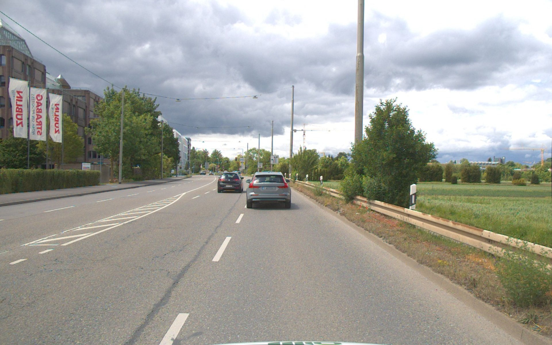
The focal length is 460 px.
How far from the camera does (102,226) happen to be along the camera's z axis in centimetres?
1275

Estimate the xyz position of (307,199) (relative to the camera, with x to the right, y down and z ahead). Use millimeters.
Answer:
(1505, 1587, 26043)

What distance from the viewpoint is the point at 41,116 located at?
1454 inches

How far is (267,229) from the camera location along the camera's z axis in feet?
40.7

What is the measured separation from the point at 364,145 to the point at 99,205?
1278 cm

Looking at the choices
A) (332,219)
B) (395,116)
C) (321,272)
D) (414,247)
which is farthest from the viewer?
(332,219)

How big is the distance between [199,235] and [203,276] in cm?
431

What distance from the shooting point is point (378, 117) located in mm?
13735

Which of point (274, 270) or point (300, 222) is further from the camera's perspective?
point (300, 222)

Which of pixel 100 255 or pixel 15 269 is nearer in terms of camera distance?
pixel 15 269

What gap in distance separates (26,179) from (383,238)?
28.3 meters

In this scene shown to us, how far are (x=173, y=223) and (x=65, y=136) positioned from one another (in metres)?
41.5

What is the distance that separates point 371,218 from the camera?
501 inches

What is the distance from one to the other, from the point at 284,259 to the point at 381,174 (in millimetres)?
8510

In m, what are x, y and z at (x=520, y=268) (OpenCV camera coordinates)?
(2.42, 0.95, 4.68)

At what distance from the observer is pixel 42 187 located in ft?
109

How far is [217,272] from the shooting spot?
7017mm

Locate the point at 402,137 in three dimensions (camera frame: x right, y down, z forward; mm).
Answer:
(3547, -905, 13555)

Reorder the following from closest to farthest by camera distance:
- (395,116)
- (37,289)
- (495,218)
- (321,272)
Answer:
(37,289) → (321,272) → (395,116) → (495,218)

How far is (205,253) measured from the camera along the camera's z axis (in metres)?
8.72

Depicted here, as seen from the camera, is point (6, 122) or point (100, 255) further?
point (6, 122)

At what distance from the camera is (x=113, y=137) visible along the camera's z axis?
5255 centimetres

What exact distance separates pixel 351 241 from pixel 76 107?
7766cm
